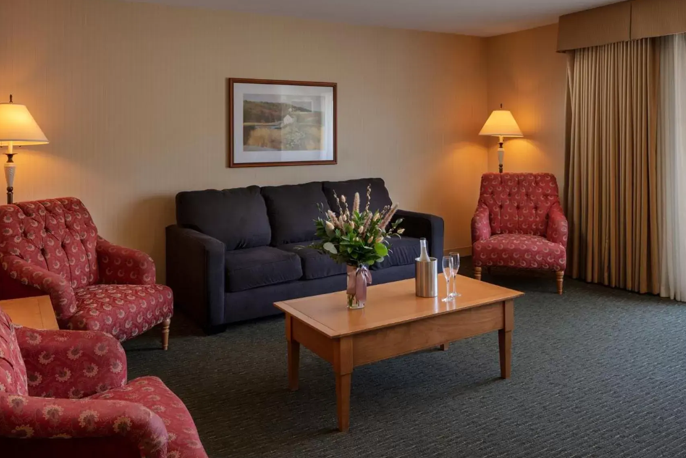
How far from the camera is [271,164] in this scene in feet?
17.1

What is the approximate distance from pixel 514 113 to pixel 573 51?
3.05 ft

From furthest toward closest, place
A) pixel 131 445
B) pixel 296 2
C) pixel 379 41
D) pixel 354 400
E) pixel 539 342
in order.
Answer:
pixel 379 41 → pixel 296 2 → pixel 539 342 → pixel 354 400 → pixel 131 445

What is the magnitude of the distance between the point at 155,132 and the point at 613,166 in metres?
3.84

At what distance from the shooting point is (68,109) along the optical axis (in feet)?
14.2

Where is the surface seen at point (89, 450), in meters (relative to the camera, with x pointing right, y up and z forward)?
(-0.64, -0.56, 1.48)

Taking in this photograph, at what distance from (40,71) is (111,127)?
0.61 metres

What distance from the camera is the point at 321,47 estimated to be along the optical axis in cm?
539

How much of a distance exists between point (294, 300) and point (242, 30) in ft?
9.03

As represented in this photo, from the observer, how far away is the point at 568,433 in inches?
104

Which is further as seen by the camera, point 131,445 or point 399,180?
point 399,180

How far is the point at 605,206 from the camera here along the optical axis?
516cm

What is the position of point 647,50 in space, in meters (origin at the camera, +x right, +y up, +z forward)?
(2.43, 1.42, 4.73)

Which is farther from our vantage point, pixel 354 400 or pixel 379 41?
pixel 379 41

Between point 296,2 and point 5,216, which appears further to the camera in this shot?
point 296,2

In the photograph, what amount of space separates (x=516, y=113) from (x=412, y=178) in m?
1.28

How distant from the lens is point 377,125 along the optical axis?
5802mm

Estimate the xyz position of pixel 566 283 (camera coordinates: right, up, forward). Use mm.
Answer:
(2018, -486, 5346)

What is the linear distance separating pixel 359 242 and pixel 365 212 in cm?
22

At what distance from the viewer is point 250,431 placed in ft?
8.80

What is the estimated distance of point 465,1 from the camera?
4.72m

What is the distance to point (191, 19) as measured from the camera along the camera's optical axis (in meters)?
4.75

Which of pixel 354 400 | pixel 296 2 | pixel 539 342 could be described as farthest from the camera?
pixel 296 2
